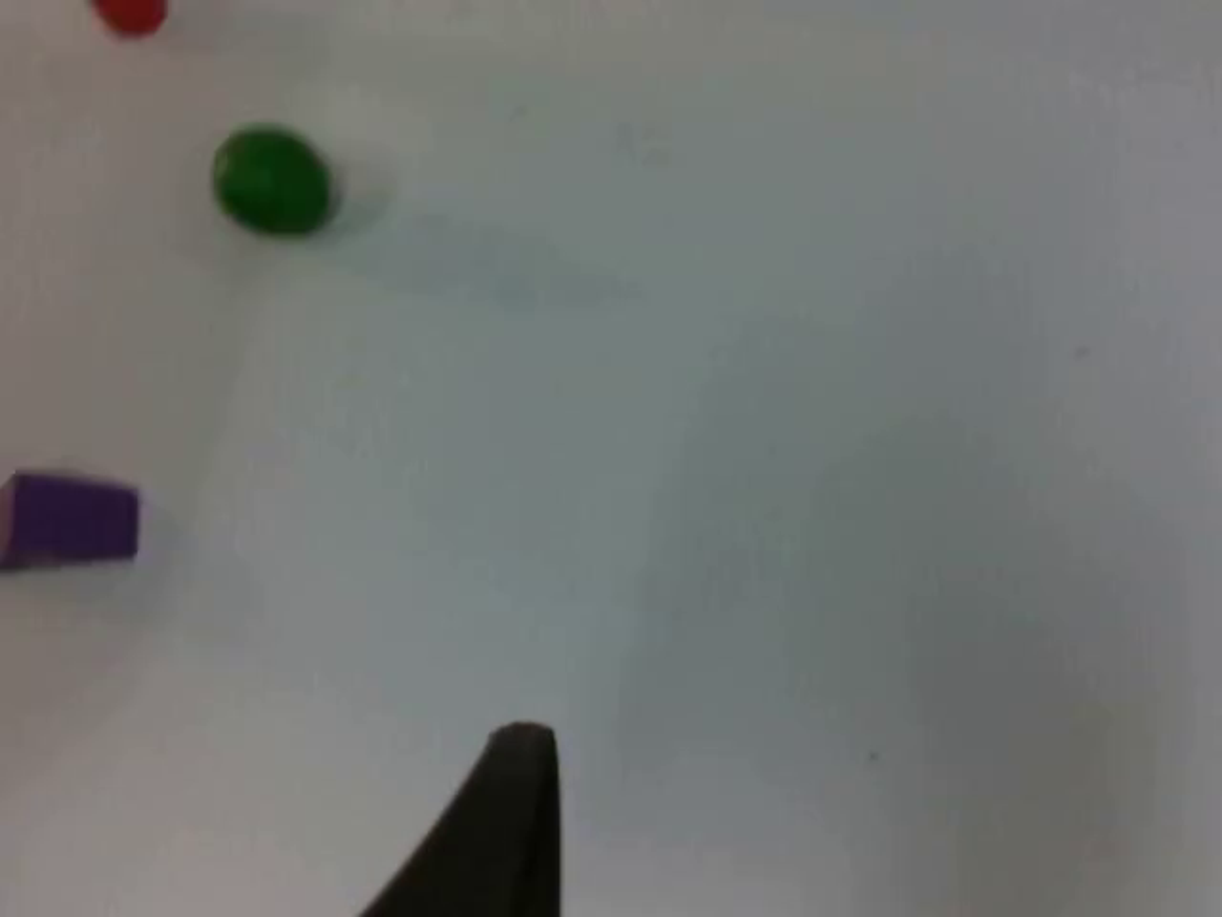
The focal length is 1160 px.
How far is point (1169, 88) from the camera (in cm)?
47.1
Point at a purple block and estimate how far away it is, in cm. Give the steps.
Pixel: (62, 520)
Edge pixels: (69, 476), (69, 564)
Apparent size = 564 - 476 = 88 px
Physical size ~ 3.2 cm
Distance from the camera = focal length * physical size / apparent size = 1160 * 3.2 / 88 = 42.2 cm
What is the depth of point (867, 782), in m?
0.374
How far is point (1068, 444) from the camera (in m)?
0.413
